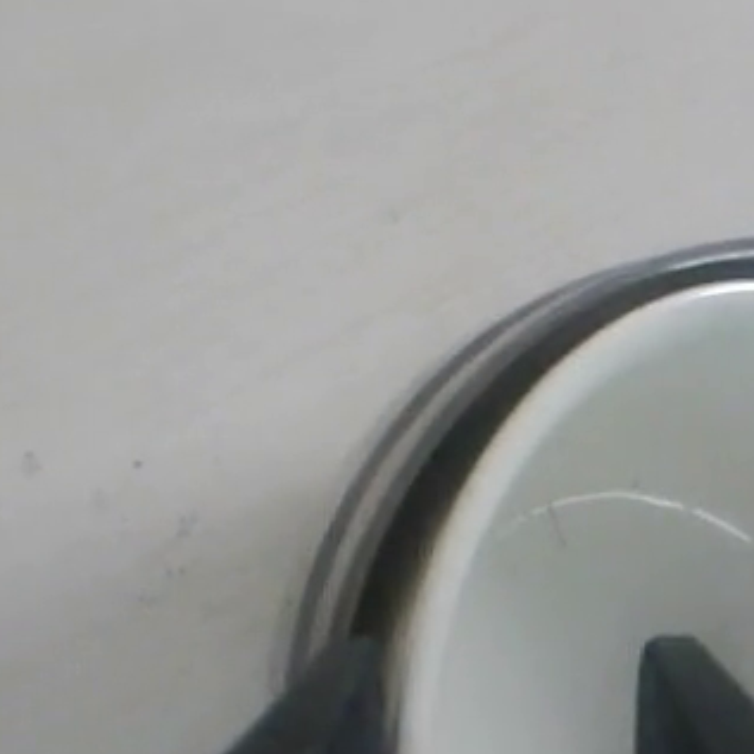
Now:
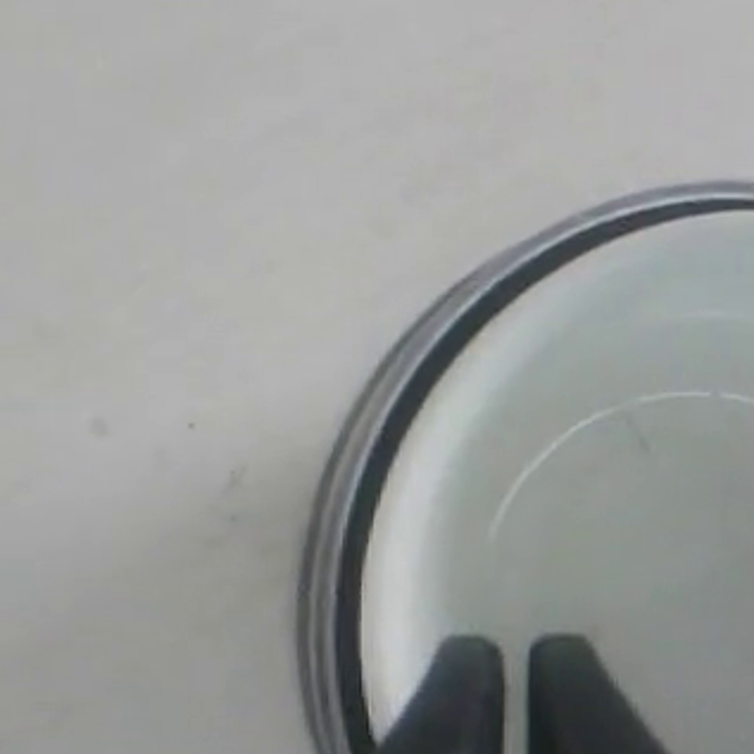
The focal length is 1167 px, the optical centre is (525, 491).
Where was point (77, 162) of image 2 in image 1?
[16, 153]
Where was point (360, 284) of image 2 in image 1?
[338, 310]
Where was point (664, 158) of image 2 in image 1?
[680, 185]
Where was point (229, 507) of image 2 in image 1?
[176, 559]
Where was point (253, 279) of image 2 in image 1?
[216, 299]
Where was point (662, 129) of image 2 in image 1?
[679, 154]
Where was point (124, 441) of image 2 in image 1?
[57, 479]
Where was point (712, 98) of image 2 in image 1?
[735, 123]
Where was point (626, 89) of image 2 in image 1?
[643, 106]
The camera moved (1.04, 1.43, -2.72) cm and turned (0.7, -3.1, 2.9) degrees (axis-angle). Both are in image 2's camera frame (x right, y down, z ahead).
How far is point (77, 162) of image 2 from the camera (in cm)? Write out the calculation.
In image 1: (16, 153)
Lens distortion: small
Without the rotation = (16, 153) rotated by (-0.7, 3.1, -2.9) degrees = (75, 200)
Disparity in y = 200 - 162 = 38 px
Pixels from centre = 200 - 491 = -291 px
Depth = (focal length × move down - pixels from centre × move ahead) / disparity = (1167 × 1.43 - (-291) × (-2.72)) / 38 = (1668.81 - 791.52) / 38 = 877.29 / 38 = 23.1 cm
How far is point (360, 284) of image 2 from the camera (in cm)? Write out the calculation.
In image 1: (338, 310)
Lens distortion: small
Without the rotation = (338, 310) rotated by (-0.7, 3.1, -2.9) degrees = (394, 334)
Disparity in y = 334 - 284 = 50 px
Pixels from centre = 334 - 491 = -157 px
Depth = (focal length × move down - pixels from centre × move ahead) / disparity = (1167 × 1.43 - (-157) × (-2.72)) / 50 = (1668.81 - 427.04) / 50 = 1241.77 / 50 = 24.8 cm
